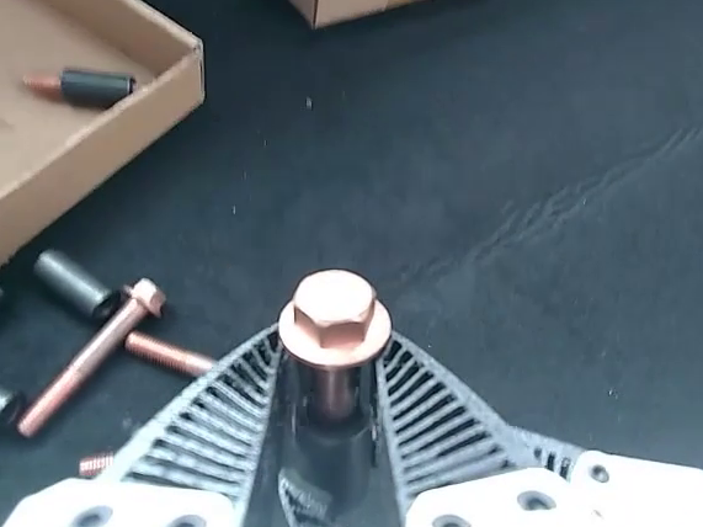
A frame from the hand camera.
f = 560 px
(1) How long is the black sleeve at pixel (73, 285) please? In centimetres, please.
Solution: 3.7 cm
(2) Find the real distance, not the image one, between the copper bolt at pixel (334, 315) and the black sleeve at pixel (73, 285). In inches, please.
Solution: 6.8 in
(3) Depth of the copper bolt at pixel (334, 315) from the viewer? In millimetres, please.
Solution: 109 mm
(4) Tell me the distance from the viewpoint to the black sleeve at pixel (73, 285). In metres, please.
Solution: 0.234 m
